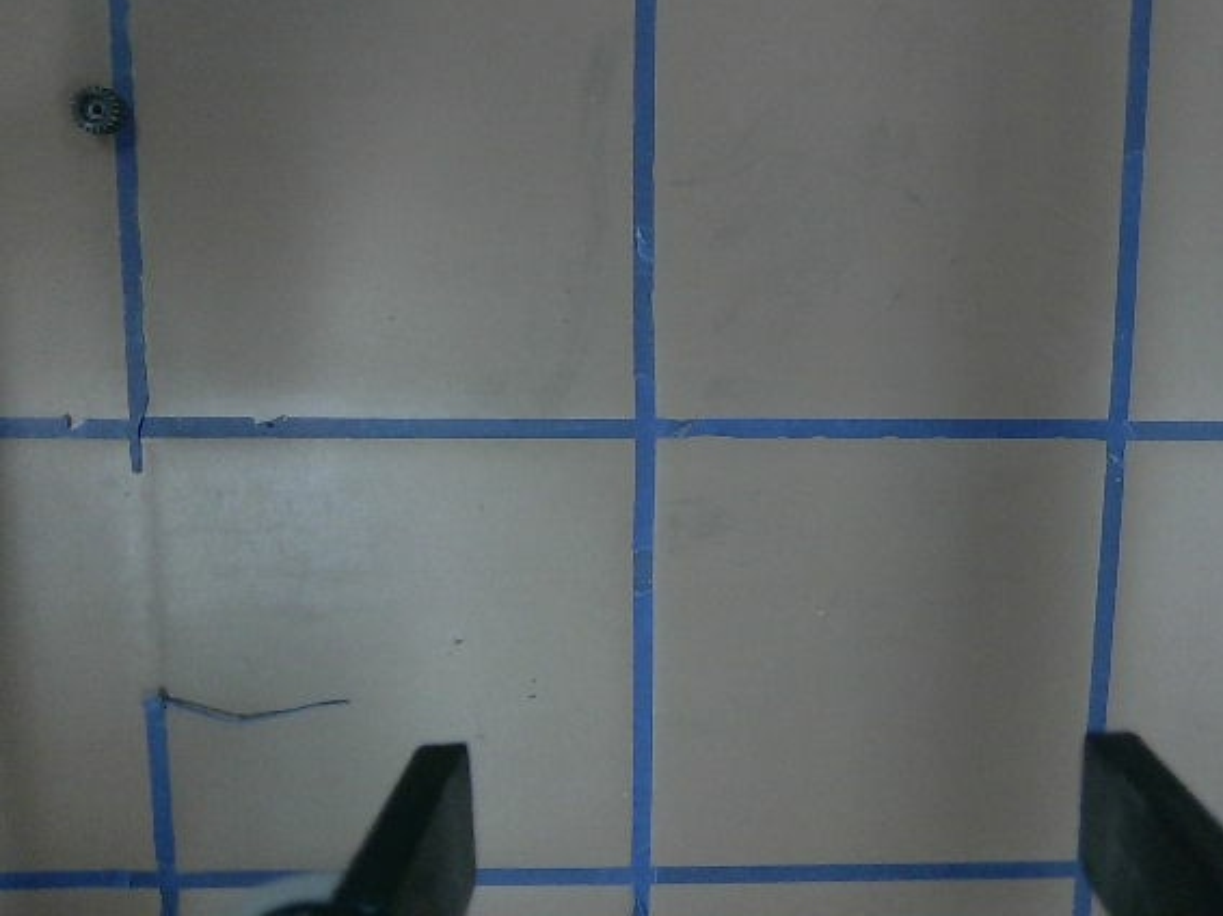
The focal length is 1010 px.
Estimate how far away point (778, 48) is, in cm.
47.7
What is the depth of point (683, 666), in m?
0.517
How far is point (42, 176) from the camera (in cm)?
47.2
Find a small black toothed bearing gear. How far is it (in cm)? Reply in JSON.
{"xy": [98, 106], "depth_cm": 46.7}
